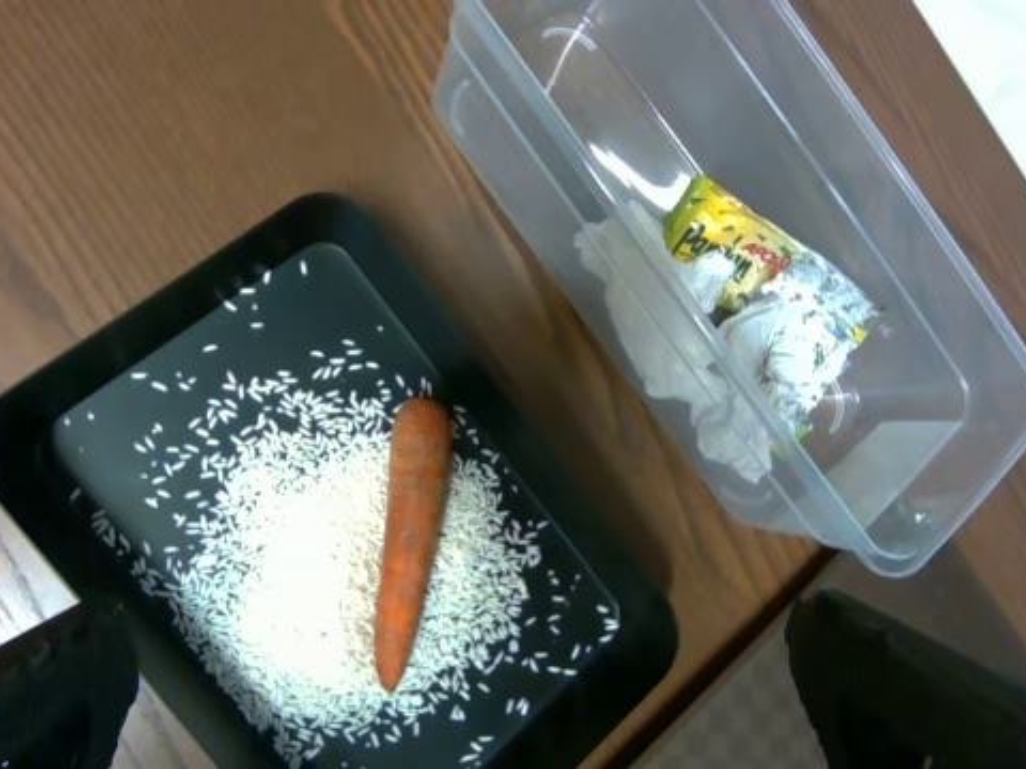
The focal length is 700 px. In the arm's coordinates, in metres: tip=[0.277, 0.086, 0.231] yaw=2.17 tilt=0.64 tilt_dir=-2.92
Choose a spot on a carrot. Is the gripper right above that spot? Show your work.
Carrot: pixel (405, 535)
Going straight down, the gripper lands at: (318, 522)
Gap right in the picture ≈ 0.036 m
Gap up in the picture ≈ -0.004 m
Picture right, in the arm's axes = (cos(yaw), sin(yaw)) = (cos(2.17), sin(2.17)) = (-0.564, 0.826)
Picture up, in the arm's axes = (-sin(yaw), cos(yaw)) = (-0.826, -0.564)
Move = gap right × picture right + gap up × picture up = 0.036 × (-0.564, 0.826) + (-0.004) × (-0.826, -0.564) = (-0.017, 0.032) m
Target = tip + move = (0.277, 0.086) + (-0.017, 0.032) = (0.260, 0.118) m
Length of the move = √((-0.017)² + 0.032²) = 0.036 m
Lined up (within 0.02 m)? 0.036 ≥ 0.02, so no
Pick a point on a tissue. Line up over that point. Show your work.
Tissue: pixel (678, 353)
Going straight down, the gripper lands at: (318, 522)
Gap right in the picture ≈ 0.145 m
Gap up in the picture ≈ 0.076 m
Picture right, in the arm's axes = (cos(yaw), sin(yaw)) = (cos(2.17), sin(2.17)) = (-0.564, 0.826)
Picture up, in the arm's axes = (-sin(yaw), cos(yaw)) = (-0.826, -0.564)
Move = gap right × picture right + gap up × picture up = 0.145 × (-0.564, 0.826) + 0.076 × (-0.826, -0.564) = (-0.145, 0.077) m
Target = tip + move = (0.277, 0.086) + (-0.145, 0.077) = (0.132, 0.163) m
Length of the move = √((-0.145)² + 0.077²) = 0.164 m
Lined up already (within 0.02 m)? 0.164 ≥ 0.02, so no
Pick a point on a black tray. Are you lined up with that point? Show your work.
Black tray: pixel (26, 428)
Going straight down, the gripper lands at: (318, 522)
Gap right in the picture ≈ -0.123 m
Gap up in the picture ≈ 0.039 m
Picture right, in the arm's axes = (cos(yaw), sin(yaw)) = (cos(2.17), sin(2.17)) = (-0.564, 0.826)
Picture up, in the arm's axes = (-sin(yaw), cos(yaw)) = (-0.826, -0.564)
Move = gap right × picture right + gap up × picture up = -0.123 × (-0.564, 0.826) + 0.039 × (-0.826, -0.564) = (0.037, -0.124) m
Target = tip + move = (0.277, 0.086) + (0.037, -0.124) = (0.314, -0.038) m
Length of the move = √(0.037² + (-0.124)²) = 0.129 m
Lined up (within 0.02 m)? 0.129 ≥ 0.02, so no
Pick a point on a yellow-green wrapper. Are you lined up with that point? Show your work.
Yellow-green wrapper: pixel (742, 229)
Going straight down, the gripper lands at: (318, 522)
Gap right in the picture ≈ 0.202 m
Gap up in the picture ≈ 0.148 m
Picture right, in the arm's axes = (cos(yaw), sin(yaw)) = (cos(2.17), sin(2.17)) = (-0.564, 0.826)
Picture up, in the arm's axes = (-sin(yaw), cos(yaw)) = (-0.826, -0.564)
Move = gap right × picture right + gap up × picture up = 0.202 × (-0.564, 0.826) + 0.148 × (-0.826, -0.564) = (-0.236, 0.083) m
Target = tip + move = (0.277, 0.086) + (-0.236, 0.083) = (0.041, 0.169) m
Length of the move = √((-0.236)² + 0.083²) = 0.250 m
Lined up (within 0.02 m)? 0.250 ≥ 0.02, so no
